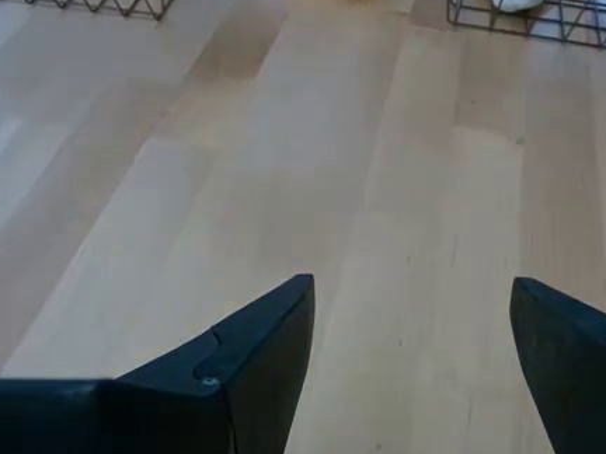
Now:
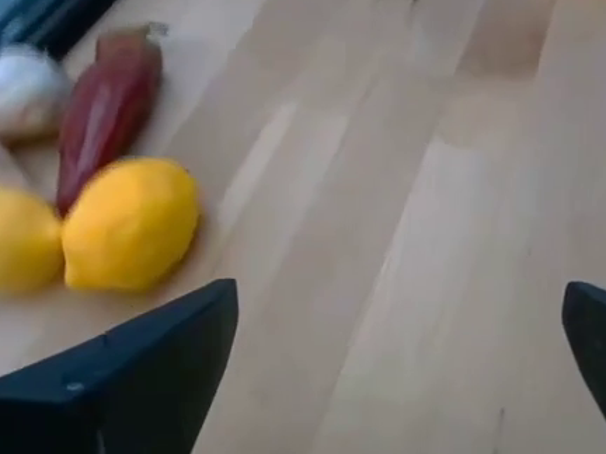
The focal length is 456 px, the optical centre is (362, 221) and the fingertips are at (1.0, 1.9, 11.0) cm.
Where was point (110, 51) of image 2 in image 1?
out of view
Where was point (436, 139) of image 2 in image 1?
[153, 137]
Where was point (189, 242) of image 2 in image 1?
out of view
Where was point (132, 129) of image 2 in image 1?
out of view
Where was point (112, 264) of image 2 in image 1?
out of view
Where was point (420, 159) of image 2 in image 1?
[133, 157]
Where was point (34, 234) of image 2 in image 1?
out of view
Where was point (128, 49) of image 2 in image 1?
out of view
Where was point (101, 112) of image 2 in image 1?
out of view
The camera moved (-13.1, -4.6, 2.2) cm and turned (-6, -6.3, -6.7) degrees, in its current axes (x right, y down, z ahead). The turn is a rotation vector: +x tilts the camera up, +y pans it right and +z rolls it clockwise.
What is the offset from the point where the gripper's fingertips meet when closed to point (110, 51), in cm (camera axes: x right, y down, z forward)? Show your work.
In image 1: out of view, so can't triangulate
Estimated depth ≈ 25.2 cm
Right of the camera ≈ -14.1 cm
Down from the camera ≈ -9.6 cm
Offset = (right, down, depth) - fingertips = (-14.1, -9.6, 25.2) - (1.0, 1.9, 11.0) = (-15.1, -11.5, 14.2) cm
Between the fingers? no
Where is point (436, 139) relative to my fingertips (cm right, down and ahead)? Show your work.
In image 1: (153, 137)
Lens distortion: small
With the camera's turn undone = (153, 137) rotated by (6, 6.3, 6.7) degrees = (220, 70)
Disparity in x = 220 - 436 = -216 px
Pixels from centre = 220 - 362 = -142 px
Depth = (focal length × move right - pixels from centre × move ahead) / disparity = (456 × (-13.1) - (-142) × 2.2) / (-216) = (-5973.6 - (-312.4)) / (-216) = -5661.2 / (-216) = 26.2 cm
Right of the camera = (x - centre x) × depth / focal length = (436 - 362) × 26.2 / 456 = 4.3 cm
Down from the camera = (y - centre y) × depth / focal length = (139 - 221) × 26.2 / 456 = -4.7 cm
Offset = (right, down, depth) - fingertips = (4.3, -4.7, 26.2) - (1.0, 1.9, 11.0) = (3.3, -6.6, 15.2) cm
Between the fingers? no
